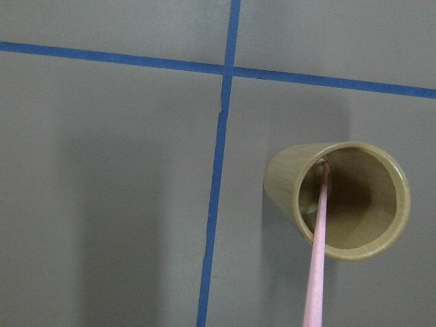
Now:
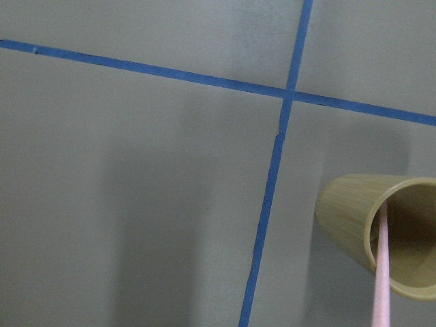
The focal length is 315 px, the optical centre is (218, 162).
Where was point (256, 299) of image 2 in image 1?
[213, 276]
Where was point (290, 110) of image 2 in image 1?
[231, 86]
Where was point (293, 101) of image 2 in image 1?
[233, 77]
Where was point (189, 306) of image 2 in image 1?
[148, 290]
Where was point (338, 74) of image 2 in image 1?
[275, 46]
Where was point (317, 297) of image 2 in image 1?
[272, 267]
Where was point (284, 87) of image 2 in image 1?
[223, 63]
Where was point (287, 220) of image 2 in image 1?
[237, 196]
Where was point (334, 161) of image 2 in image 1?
[278, 134]
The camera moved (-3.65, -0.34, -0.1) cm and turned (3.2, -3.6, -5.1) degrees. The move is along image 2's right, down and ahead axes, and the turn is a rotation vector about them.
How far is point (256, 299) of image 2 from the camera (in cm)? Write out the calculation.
Same point in image 1: (213, 276)
Lens distortion: small
Without the rotation = (213, 276) rotated by (-3.2, 3.6, 5.1) degrees = (222, 296)
Shift in x = 222 − 256 = -34 px
Pixels from centre = 222 − 218 = 4 px
Depth = (focal length × move right − pixels from centre × move ahead) ÷ shift = (315 × (-3.65) − 4 × (-0.1)) ÷ (-34) = (-1149.75 − (-0.4)) ÷ (-34) = -1149.35 ÷ (-34) = 33.8 cm
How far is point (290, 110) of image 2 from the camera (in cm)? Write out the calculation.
Same point in image 1: (231, 86)
Lens distortion: small
Without the rotation = (231, 86) rotated by (-3.2, 3.6, 5.1) degrees = (257, 106)
Shift in x = 257 − 290 = -33 px
Pixels from centre = 257 − 218 = 39 px
Depth = (focal length × move right − pixels from centre × move ahead) ÷ shift = (315 × (-3.65) − 39 × (-0.1)) ÷ (-33) = (-1149.75 − (-3.9)) ÷ (-33) = -1145.85 ÷ (-33) = 34.7 cm
